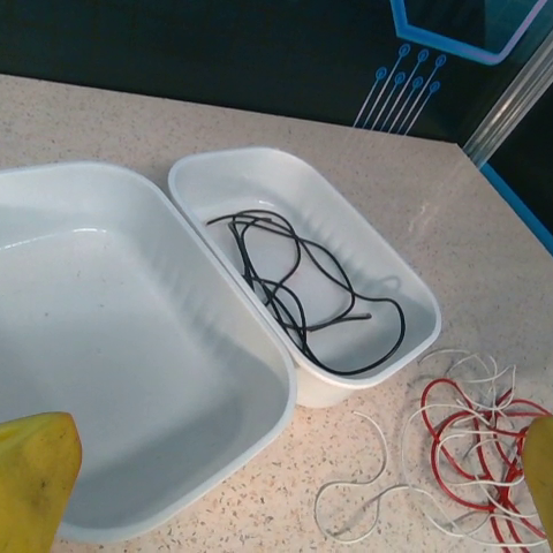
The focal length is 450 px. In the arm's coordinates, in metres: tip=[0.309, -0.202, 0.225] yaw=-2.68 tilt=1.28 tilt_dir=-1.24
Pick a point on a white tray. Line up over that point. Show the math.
White tray: at (271, 184)
Where the gripper would land: below the image
Error right in the image ~ 0.037 m
Error up in the image ~ 0.353 m
Image right, in the arm's axes = (cos(yaw), sin(yaw)) = (cos(-2.68), sin(-2.68)) = (-0.895, -0.445)
Image up, in the arm's axes = (-sin(yaw), cos(yaw)) = (0.445, -0.895)
Move = error right * image right + error up * image up = 0.037 * (-0.895, -0.445) + 0.353 * (0.445, -0.895) = (0.124, -0.332) m
New position = tip + move = (0.309, -0.202) + (0.124, -0.332) = (0.433, -0.534) m
Length of the move = sqrt(0.124**2 + (-0.332)**2) = 0.354 m
Lined up before moving (within 0.02 m)? 0.354 >= 0.02, so no
